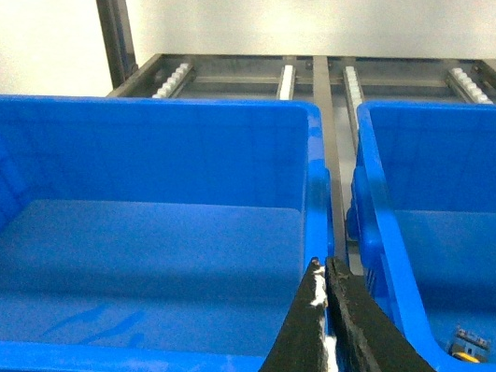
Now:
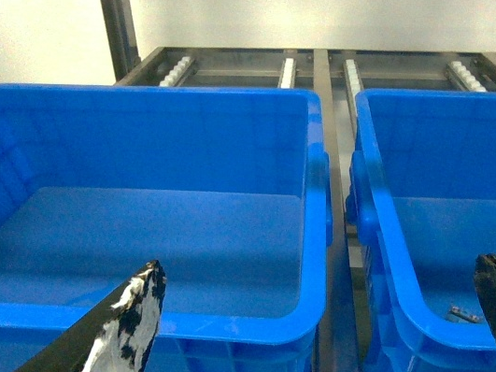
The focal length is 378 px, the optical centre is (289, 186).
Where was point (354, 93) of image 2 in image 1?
[355, 102]
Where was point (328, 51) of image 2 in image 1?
[327, 58]
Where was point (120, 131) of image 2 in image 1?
[115, 143]
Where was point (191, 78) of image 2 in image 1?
[189, 85]
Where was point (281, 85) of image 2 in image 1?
[280, 93]
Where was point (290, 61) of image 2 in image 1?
[289, 68]
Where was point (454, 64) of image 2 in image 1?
[455, 70]
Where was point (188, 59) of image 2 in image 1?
[186, 66]
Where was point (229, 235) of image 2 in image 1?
[227, 250]
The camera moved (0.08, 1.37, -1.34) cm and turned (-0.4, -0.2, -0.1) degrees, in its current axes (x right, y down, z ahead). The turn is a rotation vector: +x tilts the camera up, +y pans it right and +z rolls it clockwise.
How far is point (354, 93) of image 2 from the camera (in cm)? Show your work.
Same point in image 1: (355, 102)
Lens distortion: small
With the camera's turn undone = (355, 102) rotated by (0.4, 0.2, 0.1) degrees = (357, 99)
Disparity in y = 99 - 93 = 6 px, too small to triangulate
Depth by eye ≈ 87.9 cm
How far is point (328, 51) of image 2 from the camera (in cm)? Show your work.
Same point in image 1: (327, 58)
Lens distortion: small
With the camera's turn undone = (327, 58) rotated by (0.4, 0.2, 0.1) degrees = (329, 55)
Disparity in y = 55 - 51 = 4 px, too small to triangulate
Depth by eye ≈ 105.7 cm
